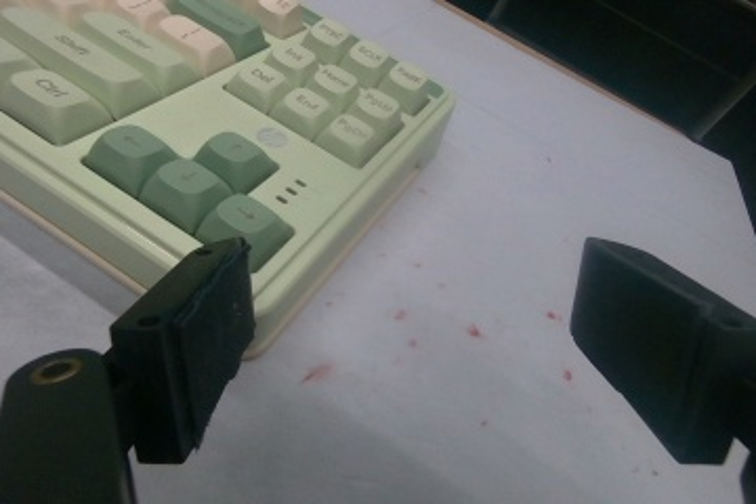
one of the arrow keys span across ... 1.6 cm
